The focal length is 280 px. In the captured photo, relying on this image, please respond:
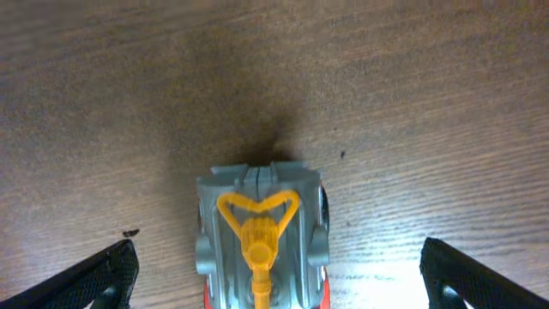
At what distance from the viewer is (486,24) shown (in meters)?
0.15

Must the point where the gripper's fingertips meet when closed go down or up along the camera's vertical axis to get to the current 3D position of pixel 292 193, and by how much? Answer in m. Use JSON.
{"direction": "up", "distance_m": 0.023}

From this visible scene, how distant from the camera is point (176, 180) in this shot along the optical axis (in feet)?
0.52

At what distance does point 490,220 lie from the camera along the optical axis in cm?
16.4

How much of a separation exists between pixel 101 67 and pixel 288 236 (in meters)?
0.14

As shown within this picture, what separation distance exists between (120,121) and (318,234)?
0.12 m

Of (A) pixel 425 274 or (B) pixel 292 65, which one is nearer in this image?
(A) pixel 425 274

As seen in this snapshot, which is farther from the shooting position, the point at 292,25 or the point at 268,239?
the point at 292,25

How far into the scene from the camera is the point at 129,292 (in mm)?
94

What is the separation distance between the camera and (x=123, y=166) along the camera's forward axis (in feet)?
0.52

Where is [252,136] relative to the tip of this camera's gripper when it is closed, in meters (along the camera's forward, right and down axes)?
(0.062, -0.011, -0.045)

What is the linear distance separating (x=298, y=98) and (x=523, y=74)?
127 mm

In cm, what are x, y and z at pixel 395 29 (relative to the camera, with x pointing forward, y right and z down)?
(15.2, 6.7, -6.8)

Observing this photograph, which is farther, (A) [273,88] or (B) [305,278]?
(A) [273,88]

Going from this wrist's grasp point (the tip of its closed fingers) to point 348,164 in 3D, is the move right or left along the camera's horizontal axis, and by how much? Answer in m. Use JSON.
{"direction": "right", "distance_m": 0.044}

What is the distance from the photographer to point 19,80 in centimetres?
15.2

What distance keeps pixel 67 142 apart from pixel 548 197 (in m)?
0.28

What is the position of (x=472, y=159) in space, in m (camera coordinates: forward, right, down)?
(0.160, 0.116, 0.003)

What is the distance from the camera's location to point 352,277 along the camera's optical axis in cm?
16.7

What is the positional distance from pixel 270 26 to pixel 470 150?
0.439 ft

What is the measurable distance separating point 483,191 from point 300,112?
0.12 meters

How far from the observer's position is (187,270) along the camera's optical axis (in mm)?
165

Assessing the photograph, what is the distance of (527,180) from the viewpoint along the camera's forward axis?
0.530 feet

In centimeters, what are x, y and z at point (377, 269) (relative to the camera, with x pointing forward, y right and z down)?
(16.6, 6.4, 6.9)

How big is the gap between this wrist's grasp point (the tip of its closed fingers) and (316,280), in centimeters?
1.9
